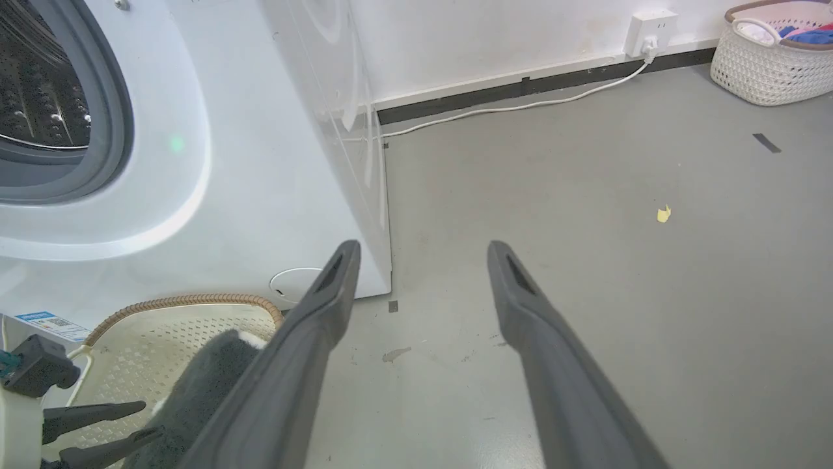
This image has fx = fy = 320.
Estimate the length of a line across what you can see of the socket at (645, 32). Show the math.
True size ~ 10.3 cm
Edges: (629, 28), (670, 39)
Size in pixels = sqrt((670 - 629)**2 + (39 - 28)**2) = 42 px
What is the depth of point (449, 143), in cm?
77.9
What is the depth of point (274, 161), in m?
0.297
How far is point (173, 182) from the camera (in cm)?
32.7
